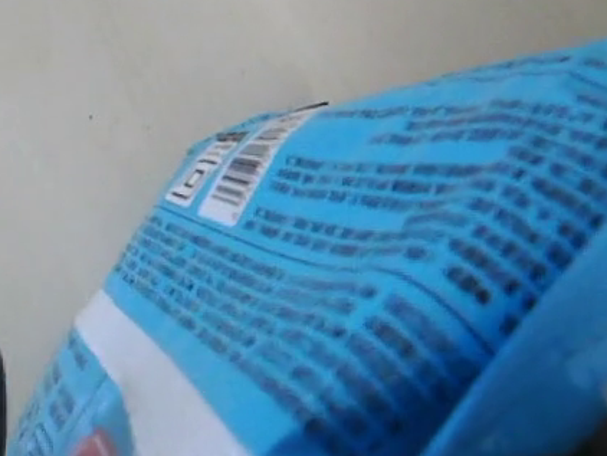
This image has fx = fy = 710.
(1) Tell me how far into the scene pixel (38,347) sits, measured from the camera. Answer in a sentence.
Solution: The scene depth at pixel (38,347) is 0.200 metres.
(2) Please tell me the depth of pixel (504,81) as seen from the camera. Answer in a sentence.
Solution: Relative to the camera, pixel (504,81) sits at a depth of 0.094 metres.
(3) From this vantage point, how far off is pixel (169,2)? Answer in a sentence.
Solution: Pixel (169,2) appears at a camera distance of 0.215 metres.
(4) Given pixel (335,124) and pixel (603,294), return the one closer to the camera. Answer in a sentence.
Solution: Out of pixel (335,124) and pixel (603,294), closest to the camera is pixel (603,294).
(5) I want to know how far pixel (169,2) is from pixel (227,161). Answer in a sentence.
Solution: The actual distance between pixel (169,2) and pixel (227,161) is close to 0.101 metres.
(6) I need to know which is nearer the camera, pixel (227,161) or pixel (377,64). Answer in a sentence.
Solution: The nearer to the camera, of pixel (227,161) and pixel (377,64), is pixel (227,161).
